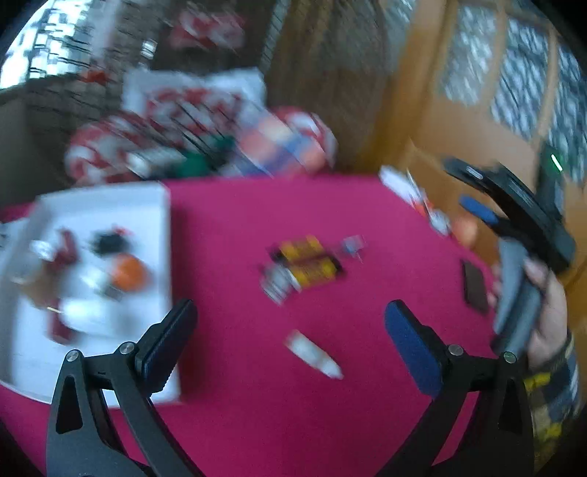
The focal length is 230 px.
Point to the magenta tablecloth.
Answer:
(238, 403)

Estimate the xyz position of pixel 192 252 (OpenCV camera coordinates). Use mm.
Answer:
(-126, 16, 274)

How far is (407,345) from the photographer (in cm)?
8.0

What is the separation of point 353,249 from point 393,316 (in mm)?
261

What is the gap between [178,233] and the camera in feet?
0.96

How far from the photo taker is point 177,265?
0.827 feet

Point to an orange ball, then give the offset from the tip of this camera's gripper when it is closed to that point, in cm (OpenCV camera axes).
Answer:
[128,273], offset (-16.7, 0.0, 5.9)

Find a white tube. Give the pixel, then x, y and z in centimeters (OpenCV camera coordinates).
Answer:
(313, 354), at (2.3, 11.2, 20.2)

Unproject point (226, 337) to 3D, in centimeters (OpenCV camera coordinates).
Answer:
(-6.3, 9.7, 20.4)

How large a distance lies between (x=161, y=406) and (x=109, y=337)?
0.280 ft

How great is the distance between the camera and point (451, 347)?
0.06 m

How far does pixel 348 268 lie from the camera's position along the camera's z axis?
0.33 m

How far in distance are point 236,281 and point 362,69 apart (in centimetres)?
72.0

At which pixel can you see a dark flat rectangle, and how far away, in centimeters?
(473, 286), 34.8 centimeters

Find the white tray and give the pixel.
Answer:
[161, 213]

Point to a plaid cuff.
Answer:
(550, 389)

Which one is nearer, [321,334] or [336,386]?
[336,386]

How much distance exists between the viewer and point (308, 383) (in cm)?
18.7

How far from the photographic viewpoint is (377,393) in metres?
0.19

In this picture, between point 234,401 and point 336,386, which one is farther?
point 336,386

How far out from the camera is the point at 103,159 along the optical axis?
0.30 m

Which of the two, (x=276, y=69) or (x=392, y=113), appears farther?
(x=276, y=69)

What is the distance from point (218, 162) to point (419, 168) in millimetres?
602
